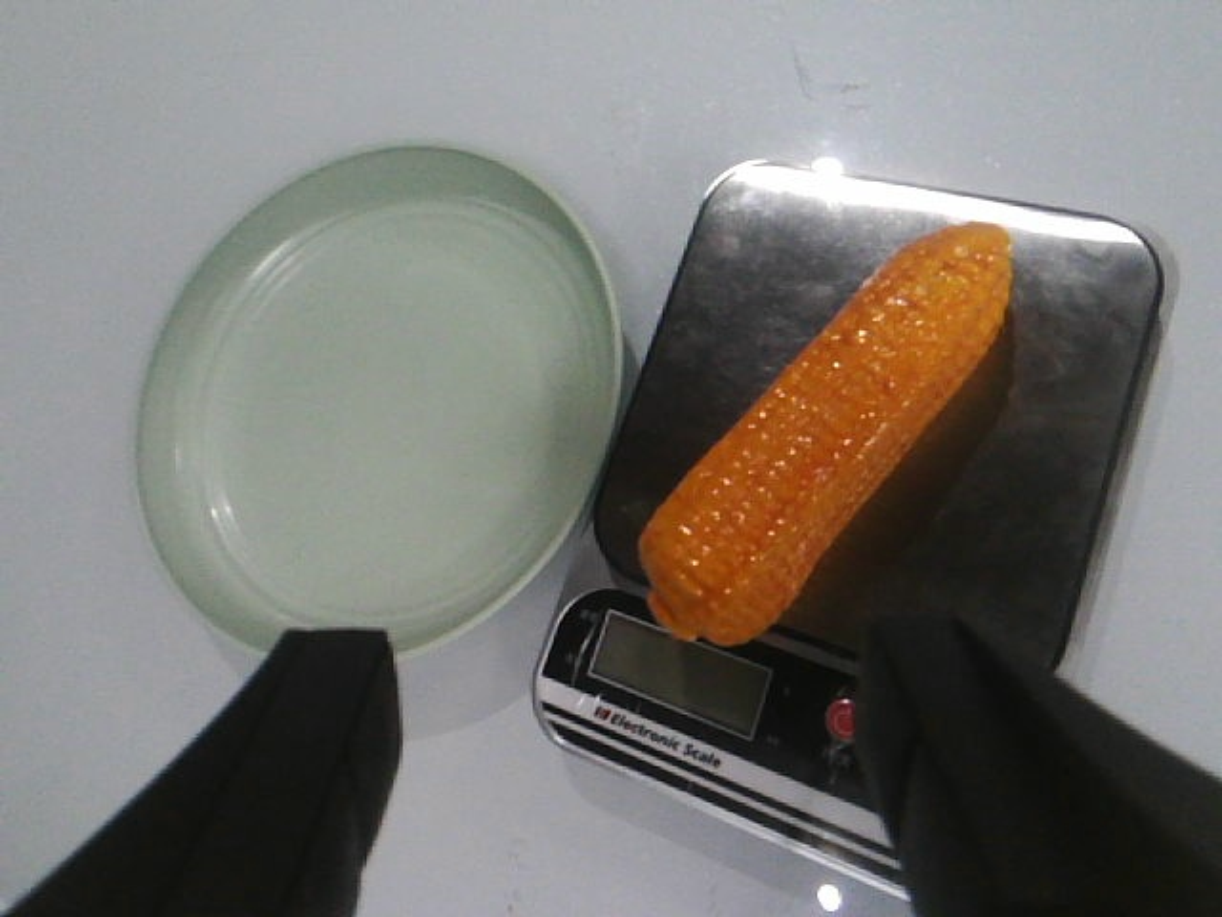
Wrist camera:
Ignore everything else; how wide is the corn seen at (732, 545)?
About 3.8 centimetres across.
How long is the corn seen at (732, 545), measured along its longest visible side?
It's about 13.5 centimetres long.
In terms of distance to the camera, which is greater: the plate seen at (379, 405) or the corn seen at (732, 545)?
The plate is further away.
